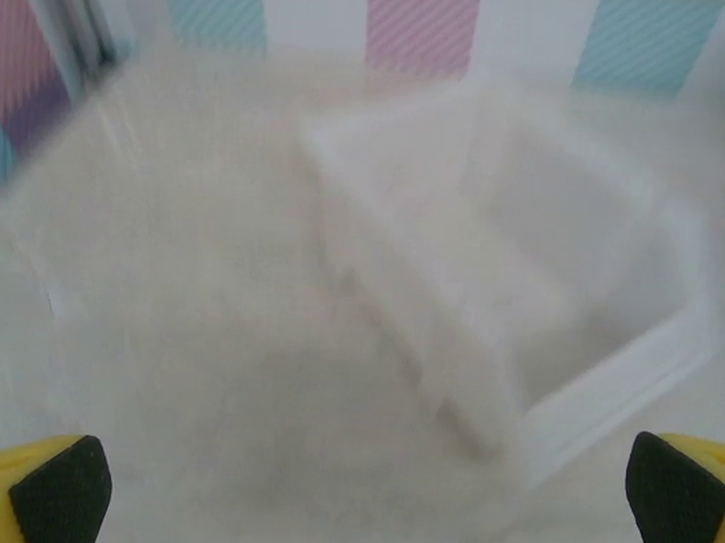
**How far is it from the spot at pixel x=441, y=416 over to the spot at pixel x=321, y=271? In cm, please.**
~10.5 cm.

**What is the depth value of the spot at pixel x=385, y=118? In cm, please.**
~27.6 cm.

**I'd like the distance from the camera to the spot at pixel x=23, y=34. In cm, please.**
~42.3 cm.

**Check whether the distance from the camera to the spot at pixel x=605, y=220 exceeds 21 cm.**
Yes.

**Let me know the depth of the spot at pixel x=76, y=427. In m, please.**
~0.239 m.

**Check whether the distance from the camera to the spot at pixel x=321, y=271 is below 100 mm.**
No.

